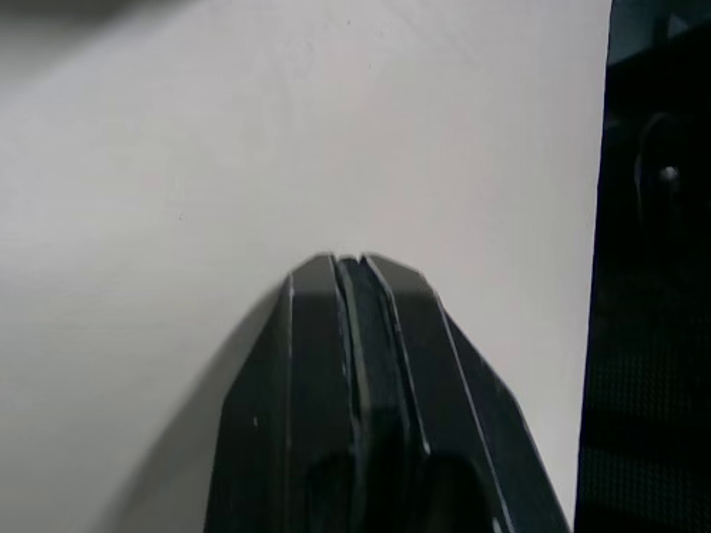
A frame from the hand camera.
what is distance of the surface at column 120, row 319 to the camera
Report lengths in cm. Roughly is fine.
Roughly 8 cm.
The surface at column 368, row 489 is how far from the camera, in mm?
Roughly 63 mm.
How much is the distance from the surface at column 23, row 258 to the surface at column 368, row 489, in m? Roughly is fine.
Roughly 0.05 m.
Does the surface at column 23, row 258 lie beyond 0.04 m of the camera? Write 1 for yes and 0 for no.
1
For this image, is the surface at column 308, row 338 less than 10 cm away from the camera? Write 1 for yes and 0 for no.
1
